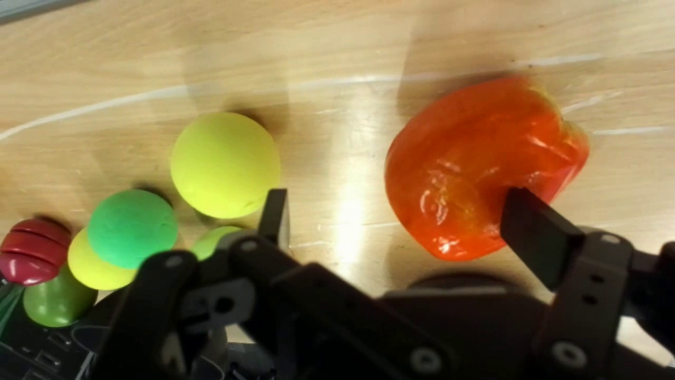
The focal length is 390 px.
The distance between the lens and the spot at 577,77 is 7.0 in.
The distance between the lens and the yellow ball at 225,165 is 8.0 in.
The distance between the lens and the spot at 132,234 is 10.8 in.
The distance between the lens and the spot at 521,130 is 5.6 in.
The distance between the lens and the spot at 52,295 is 15.4 in.
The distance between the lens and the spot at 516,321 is 3.4 in.
